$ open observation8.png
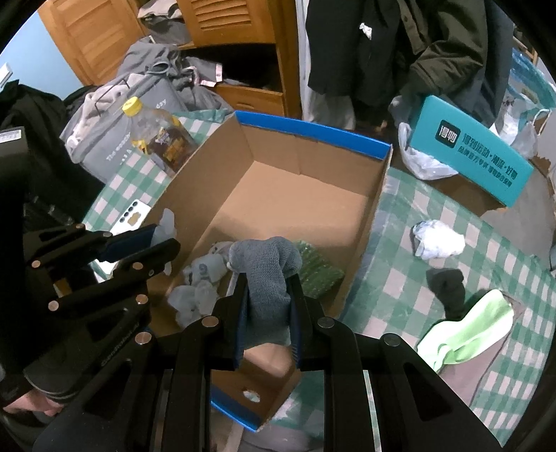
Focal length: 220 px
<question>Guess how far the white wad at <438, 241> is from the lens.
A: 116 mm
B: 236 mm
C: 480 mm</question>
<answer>B</answer>
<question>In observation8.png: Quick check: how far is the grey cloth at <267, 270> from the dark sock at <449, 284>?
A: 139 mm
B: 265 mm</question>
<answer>B</answer>
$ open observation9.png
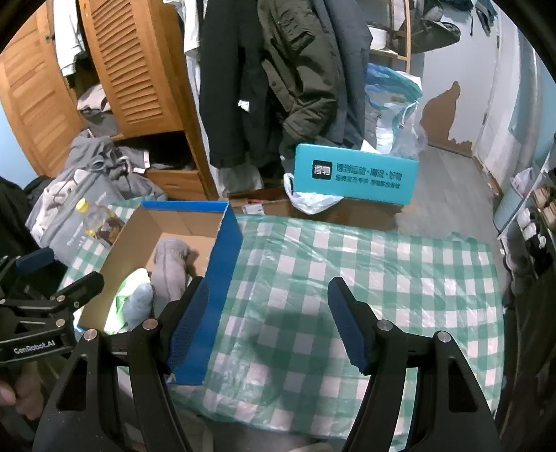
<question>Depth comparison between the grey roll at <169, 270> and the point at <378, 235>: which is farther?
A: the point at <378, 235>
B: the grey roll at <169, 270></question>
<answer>A</answer>
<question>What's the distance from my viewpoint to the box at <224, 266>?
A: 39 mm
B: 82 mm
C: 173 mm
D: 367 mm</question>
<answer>D</answer>
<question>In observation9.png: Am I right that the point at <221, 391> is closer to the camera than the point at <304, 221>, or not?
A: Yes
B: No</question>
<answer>A</answer>
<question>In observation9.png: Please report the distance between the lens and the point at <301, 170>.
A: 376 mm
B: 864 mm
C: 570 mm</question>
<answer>C</answer>
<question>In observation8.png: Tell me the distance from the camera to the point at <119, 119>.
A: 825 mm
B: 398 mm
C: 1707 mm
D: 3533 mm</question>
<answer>B</answer>
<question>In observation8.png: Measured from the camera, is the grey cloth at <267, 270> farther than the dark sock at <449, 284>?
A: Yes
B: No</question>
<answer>B</answer>
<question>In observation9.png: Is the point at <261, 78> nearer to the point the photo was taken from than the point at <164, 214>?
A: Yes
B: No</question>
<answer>B</answer>
